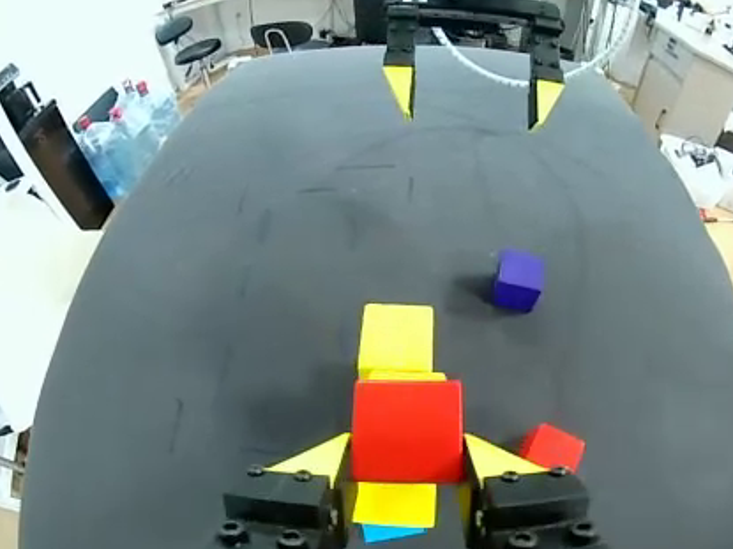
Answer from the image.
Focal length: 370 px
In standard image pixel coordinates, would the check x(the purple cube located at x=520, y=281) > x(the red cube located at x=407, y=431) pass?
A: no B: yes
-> B
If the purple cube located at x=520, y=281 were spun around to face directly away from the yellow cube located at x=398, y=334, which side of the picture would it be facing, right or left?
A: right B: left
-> A
